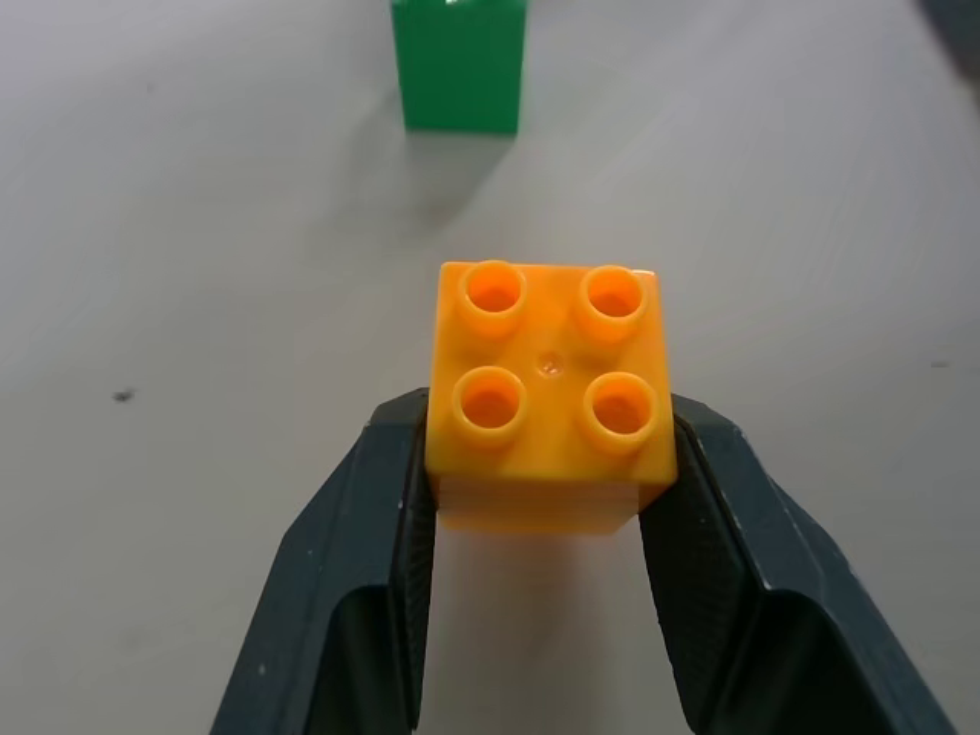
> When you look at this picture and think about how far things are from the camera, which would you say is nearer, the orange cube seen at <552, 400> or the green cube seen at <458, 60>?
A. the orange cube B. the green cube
A
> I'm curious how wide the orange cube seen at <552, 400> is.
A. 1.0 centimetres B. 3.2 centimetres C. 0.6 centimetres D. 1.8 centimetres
B
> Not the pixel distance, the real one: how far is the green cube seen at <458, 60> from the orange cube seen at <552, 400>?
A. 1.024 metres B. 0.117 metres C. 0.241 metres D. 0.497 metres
B
